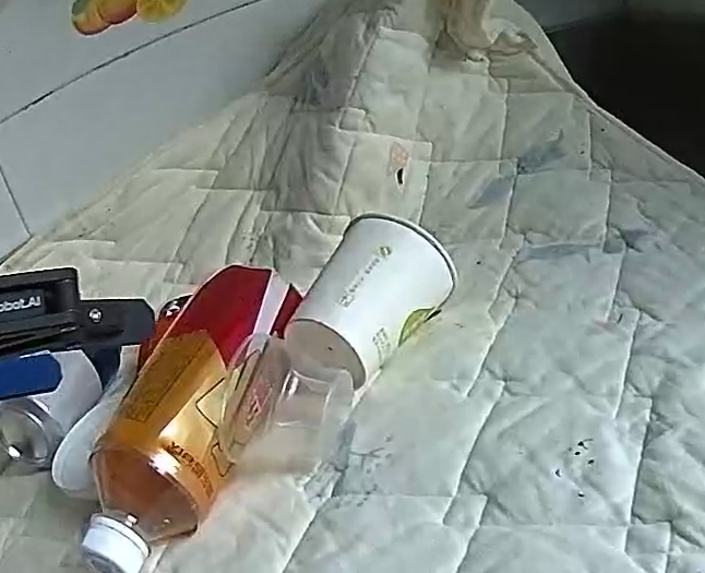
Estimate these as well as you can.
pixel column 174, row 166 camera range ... 55.6 centimeters.
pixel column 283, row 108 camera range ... 55.3 centimeters.
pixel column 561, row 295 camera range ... 38.0 centimeters.
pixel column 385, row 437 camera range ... 31.8 centimeters.
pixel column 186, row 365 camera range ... 32.2 centimeters.
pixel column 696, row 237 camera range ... 38.9 centimeters.
